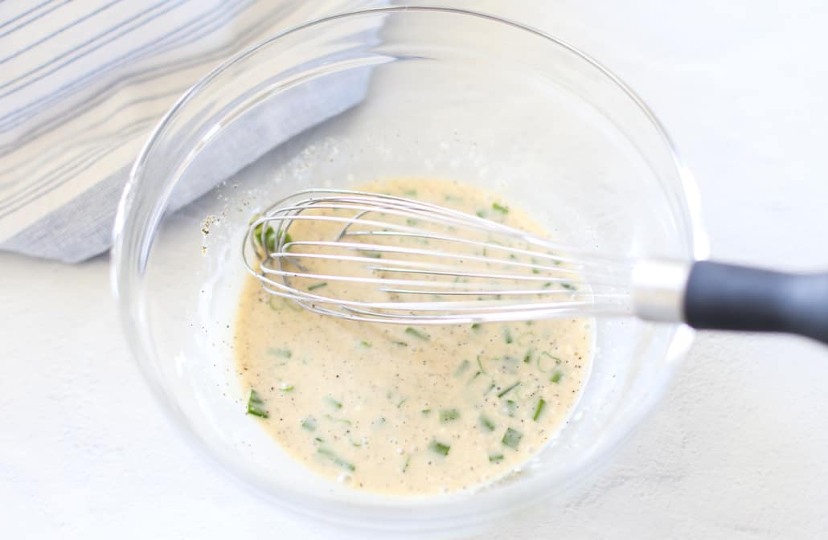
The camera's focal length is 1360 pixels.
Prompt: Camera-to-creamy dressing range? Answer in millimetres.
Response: 518 mm.

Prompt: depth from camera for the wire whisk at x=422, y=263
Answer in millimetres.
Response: 530 mm.

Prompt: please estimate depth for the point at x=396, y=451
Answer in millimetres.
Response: 505 mm.

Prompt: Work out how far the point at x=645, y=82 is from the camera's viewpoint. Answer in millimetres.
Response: 574 mm.

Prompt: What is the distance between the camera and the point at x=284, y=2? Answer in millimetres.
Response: 558 mm.

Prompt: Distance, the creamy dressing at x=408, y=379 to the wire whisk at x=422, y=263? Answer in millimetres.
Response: 46 mm.

